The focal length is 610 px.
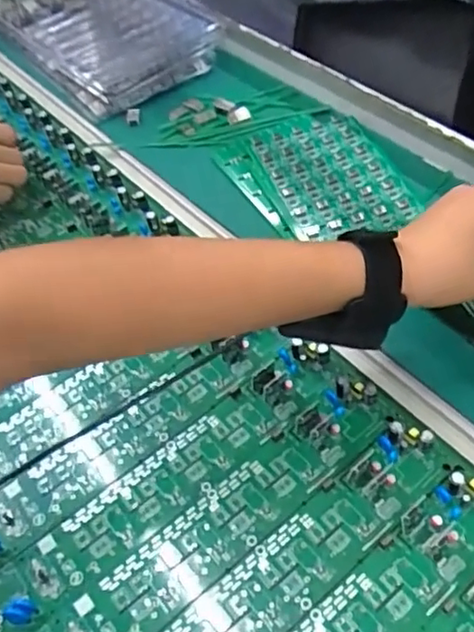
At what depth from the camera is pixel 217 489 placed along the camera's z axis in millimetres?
392

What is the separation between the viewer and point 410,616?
333mm

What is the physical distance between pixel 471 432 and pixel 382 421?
5.8 cm

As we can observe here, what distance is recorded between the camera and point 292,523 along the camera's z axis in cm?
37.3

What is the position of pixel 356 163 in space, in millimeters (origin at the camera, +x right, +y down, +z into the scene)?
(108, -137, 552)

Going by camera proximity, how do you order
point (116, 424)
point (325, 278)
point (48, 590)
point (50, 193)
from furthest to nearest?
1. point (50, 193)
2. point (116, 424)
3. point (48, 590)
4. point (325, 278)

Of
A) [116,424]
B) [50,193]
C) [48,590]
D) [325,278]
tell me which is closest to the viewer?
[325,278]

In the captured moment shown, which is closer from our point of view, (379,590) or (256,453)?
(379,590)

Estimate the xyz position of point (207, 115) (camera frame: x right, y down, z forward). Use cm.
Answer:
(-3.0, -20.7, 63.7)

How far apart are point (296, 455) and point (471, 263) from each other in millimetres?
167

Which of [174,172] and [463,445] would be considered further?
[174,172]

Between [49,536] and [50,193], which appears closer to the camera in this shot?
[49,536]

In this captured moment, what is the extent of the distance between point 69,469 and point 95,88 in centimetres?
41.8

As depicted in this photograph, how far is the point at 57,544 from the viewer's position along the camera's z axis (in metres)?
0.383

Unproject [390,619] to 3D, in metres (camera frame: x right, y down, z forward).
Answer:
(0.086, 0.170, 0.333)

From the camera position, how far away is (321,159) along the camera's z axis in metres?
0.561

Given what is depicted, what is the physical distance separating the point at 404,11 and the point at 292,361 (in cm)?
38.7

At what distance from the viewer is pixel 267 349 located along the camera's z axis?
45.7 cm

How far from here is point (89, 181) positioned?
0.595 meters

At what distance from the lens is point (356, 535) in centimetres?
36.4

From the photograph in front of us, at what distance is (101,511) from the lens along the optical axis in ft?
1.292

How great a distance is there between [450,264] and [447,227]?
0.84 inches

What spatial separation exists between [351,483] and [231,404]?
0.100 meters
